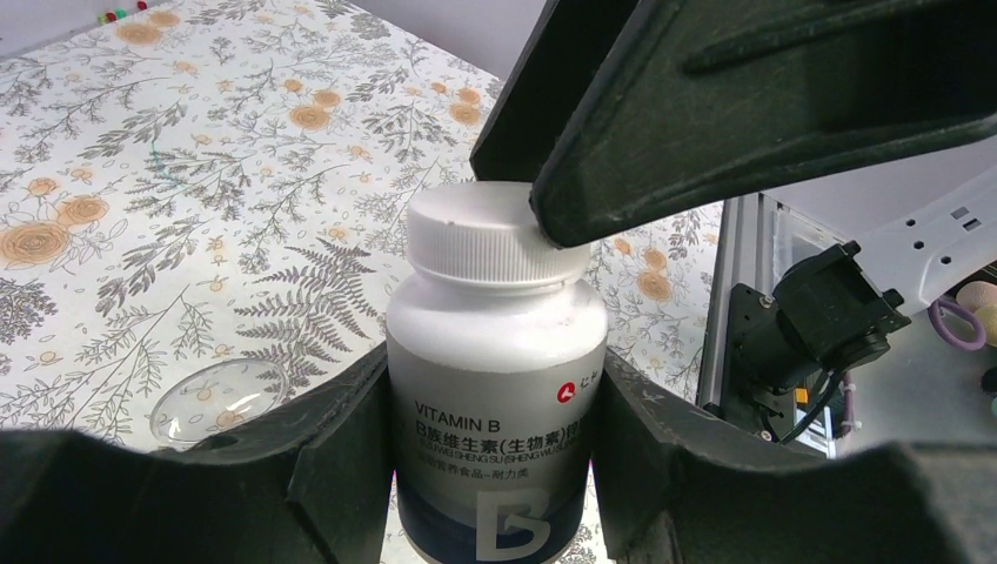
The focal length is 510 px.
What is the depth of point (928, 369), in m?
0.580
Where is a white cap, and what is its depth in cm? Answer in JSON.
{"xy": [479, 246], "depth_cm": 9.2}
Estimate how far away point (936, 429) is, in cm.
52.6
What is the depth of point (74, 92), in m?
0.462
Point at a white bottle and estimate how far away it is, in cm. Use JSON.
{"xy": [496, 311], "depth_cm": 9.8}
